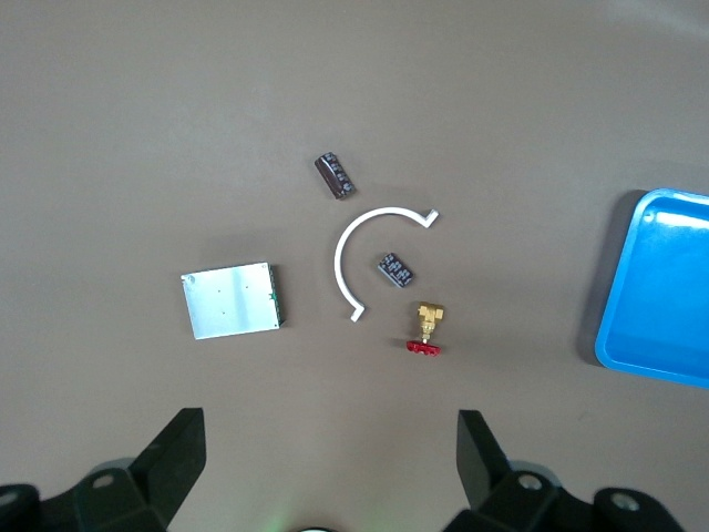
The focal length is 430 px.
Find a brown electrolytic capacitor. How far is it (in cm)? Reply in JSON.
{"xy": [328, 165], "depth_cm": 59.9}
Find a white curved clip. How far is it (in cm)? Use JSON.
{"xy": [400, 211], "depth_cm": 61.5}
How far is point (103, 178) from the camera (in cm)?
64.1
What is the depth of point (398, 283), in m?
0.63
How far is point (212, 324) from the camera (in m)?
0.63
